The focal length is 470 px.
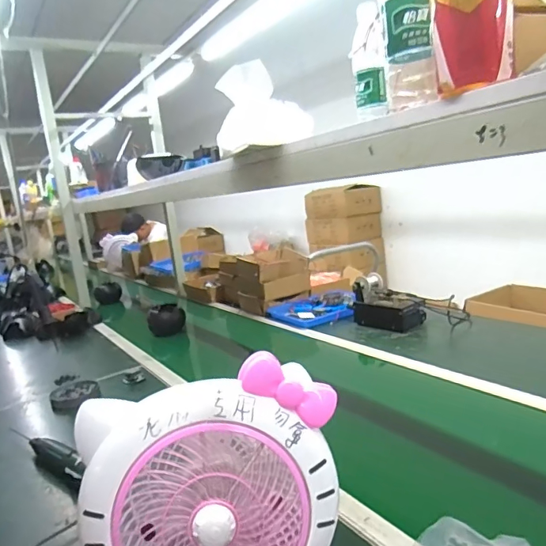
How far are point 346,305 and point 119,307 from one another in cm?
130.9

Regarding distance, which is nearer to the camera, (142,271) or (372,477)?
(372,477)

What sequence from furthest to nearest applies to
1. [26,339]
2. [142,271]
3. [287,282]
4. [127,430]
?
[142,271] → [26,339] → [287,282] → [127,430]

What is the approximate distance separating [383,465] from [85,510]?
66.9 centimetres

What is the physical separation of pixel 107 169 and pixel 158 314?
513mm

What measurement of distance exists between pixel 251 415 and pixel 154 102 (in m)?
2.00

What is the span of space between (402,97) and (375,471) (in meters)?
0.75

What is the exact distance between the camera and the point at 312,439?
0.47m

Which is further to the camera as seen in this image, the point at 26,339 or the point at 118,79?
the point at 118,79

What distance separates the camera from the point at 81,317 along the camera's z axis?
1881 mm

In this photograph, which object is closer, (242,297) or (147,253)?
(242,297)

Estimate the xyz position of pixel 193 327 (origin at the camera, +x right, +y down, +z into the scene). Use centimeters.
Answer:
(-40.1, 27.3, 235.5)

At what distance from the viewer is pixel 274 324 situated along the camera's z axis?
1.62 metres

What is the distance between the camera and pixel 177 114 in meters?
2.26

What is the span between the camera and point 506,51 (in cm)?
38.9

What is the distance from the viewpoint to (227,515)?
17.29 inches

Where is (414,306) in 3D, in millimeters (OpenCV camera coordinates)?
(405, 96, 1341)

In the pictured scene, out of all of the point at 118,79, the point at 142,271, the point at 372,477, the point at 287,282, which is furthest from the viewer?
the point at 142,271

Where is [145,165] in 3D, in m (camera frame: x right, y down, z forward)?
(-0.344, -0.289, 1.258)

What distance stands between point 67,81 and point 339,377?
1915 mm

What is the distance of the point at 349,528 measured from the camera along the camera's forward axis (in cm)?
59.1

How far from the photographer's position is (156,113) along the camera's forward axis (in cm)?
219.5

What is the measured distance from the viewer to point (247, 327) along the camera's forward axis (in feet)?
6.11
